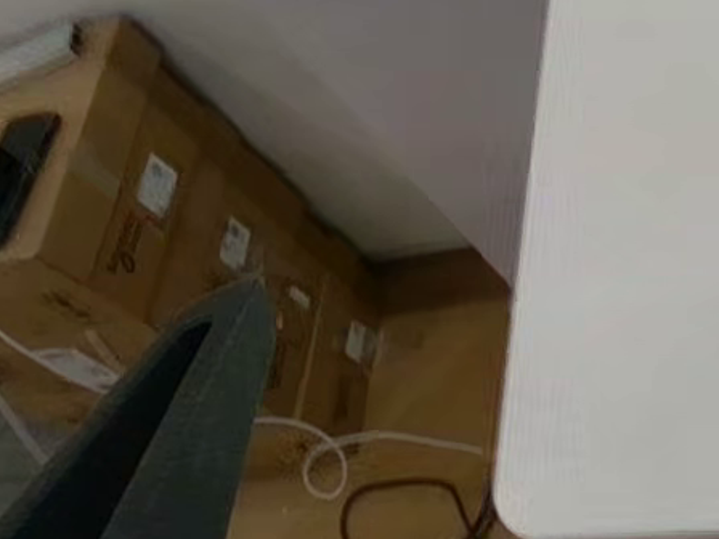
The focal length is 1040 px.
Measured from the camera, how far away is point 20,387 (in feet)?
4.620

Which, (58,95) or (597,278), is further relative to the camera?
(58,95)

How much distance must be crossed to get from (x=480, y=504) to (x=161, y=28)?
70.9 centimetres

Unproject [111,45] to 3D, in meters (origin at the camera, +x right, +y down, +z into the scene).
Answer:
(-0.253, -0.236, 1.216)

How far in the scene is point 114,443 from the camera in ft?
0.332

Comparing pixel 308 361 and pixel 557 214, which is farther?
pixel 308 361

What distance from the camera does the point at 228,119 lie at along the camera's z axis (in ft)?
4.546

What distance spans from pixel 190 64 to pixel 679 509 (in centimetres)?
98.0

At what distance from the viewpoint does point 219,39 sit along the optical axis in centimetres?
125.3

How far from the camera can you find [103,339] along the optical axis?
4.053 ft

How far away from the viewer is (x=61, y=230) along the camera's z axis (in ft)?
3.670

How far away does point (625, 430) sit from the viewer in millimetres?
488

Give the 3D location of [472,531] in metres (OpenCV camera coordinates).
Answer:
(0.152, 0.353, 1.379)

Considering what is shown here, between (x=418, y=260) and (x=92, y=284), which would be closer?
(x=92, y=284)

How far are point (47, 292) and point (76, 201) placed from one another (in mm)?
99

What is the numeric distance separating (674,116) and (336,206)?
0.980 m

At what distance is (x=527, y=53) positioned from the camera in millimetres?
1066

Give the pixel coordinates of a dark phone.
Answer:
[2, 183]
